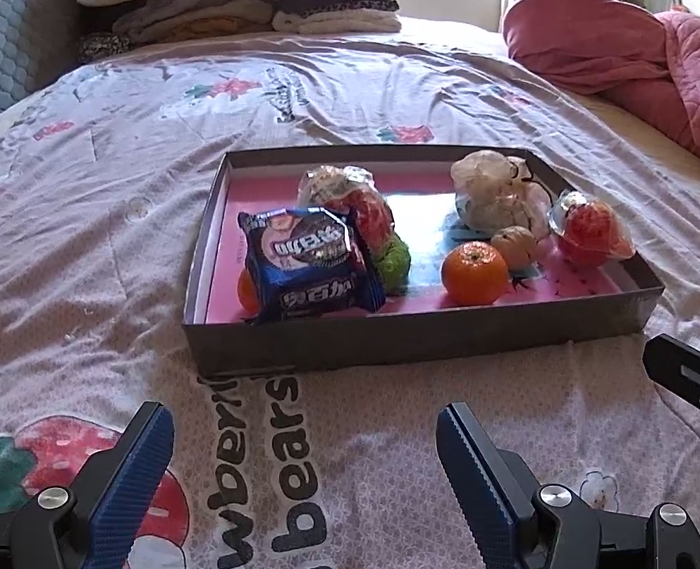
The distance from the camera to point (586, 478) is 17.1 centimetres.
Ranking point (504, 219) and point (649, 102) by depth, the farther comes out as point (649, 102).
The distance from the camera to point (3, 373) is 20.2 centimetres.
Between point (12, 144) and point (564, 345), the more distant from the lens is point (12, 144).
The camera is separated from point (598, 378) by 22.1 centimetres.
